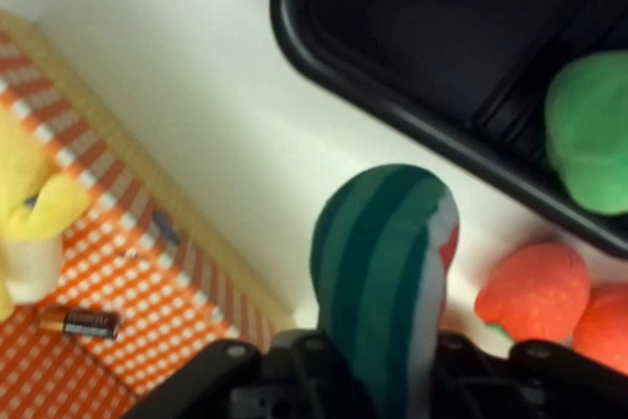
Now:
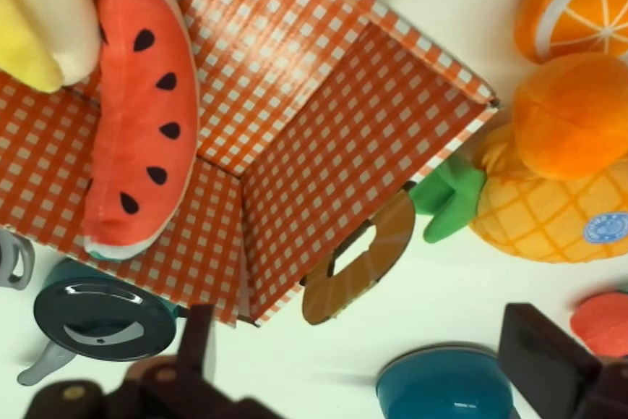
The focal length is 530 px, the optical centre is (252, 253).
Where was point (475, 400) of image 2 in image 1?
out of view
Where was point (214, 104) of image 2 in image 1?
[135, 334]
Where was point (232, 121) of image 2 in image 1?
[146, 351]
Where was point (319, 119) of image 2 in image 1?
hidden
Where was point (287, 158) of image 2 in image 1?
hidden
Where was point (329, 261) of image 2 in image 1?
out of view
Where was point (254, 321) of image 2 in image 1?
out of view
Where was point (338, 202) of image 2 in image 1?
out of view
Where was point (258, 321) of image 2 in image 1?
out of view
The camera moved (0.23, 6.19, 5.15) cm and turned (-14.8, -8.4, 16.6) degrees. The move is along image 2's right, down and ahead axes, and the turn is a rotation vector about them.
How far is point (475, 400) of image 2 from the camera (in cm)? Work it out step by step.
Match in image 1: out of view, so can't triangulate
Depth ≈ 46.0 cm
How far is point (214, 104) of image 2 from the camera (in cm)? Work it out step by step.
Match in image 1: (135, 334)
Lens distortion: small
Corrected for the turn = (135, 334) rotated by (14.8, 8.4, -16.6) degrees = (222, 216)
Shift in y = 216 − 104 = 112 px
Pixels from centre = 216 − 253 = -37 px
Depth = (focal length × move down − pixels from centre × move ahead) / shift = (530 × 6.19 − (-37) × 5.15) / 112 = (3280.7 − (-190.55)) / 112 = 3471.25 / 112 = 31.0 cm
